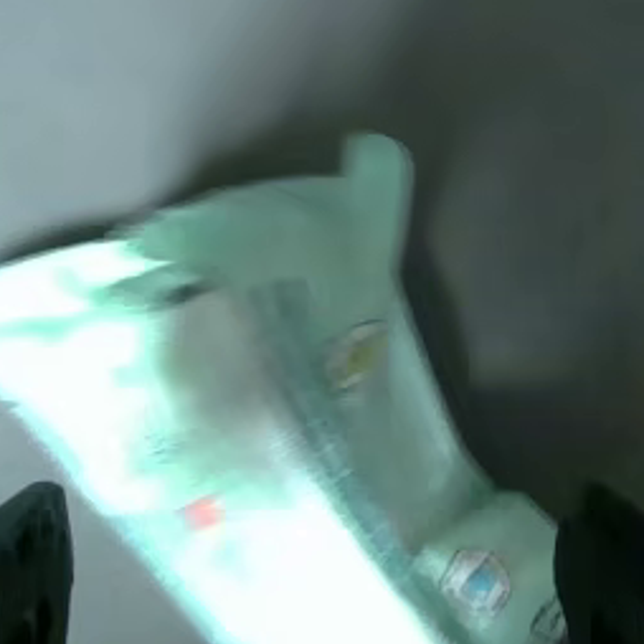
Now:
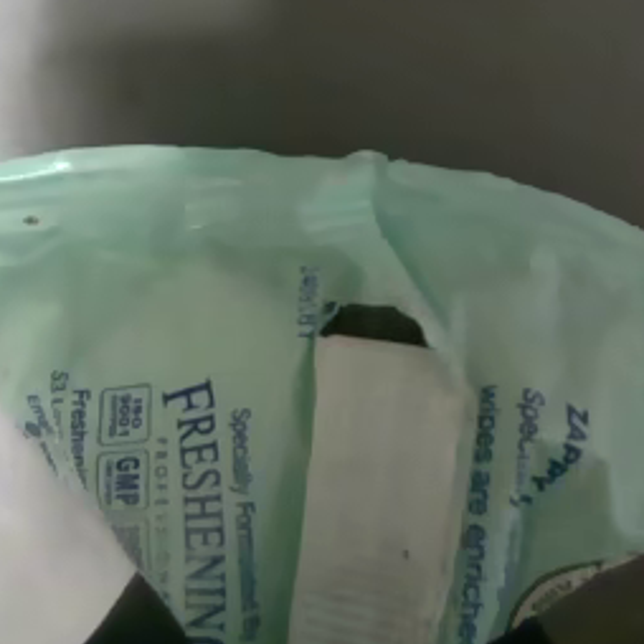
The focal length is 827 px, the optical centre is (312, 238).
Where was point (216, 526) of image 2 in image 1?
moved
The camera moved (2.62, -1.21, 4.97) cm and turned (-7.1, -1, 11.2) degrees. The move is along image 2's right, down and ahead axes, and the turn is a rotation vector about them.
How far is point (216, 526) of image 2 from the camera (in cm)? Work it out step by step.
Match in image 1: it moved, so can't triangulate
Depth by eye ≈ 6.9 cm
